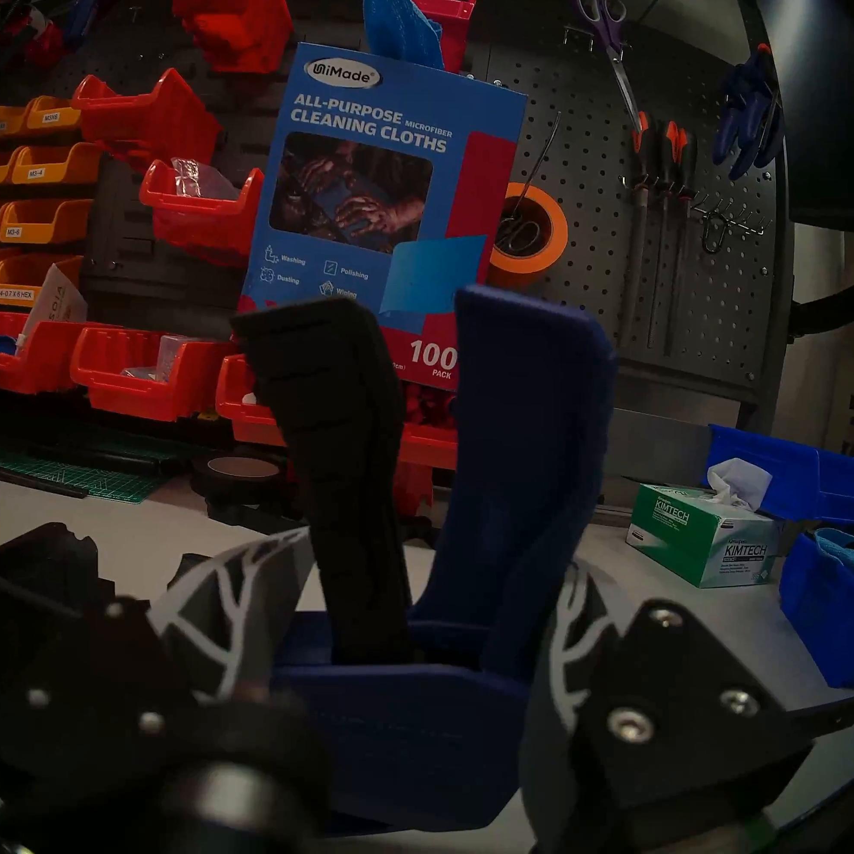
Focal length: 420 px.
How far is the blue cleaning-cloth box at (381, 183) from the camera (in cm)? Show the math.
Real size ≈ 17.8 cm
Opposite edges: (268, 157), (501, 212)
Apparent size = sqrt((501 - 268)^2 + (212 - 157)^2) = 239 px
Depth = focal length * real size / apparent size = 420 * 17.8 / 239 = 31.3 cm
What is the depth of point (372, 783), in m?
0.097
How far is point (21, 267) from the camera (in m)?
0.461
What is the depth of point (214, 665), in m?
0.069
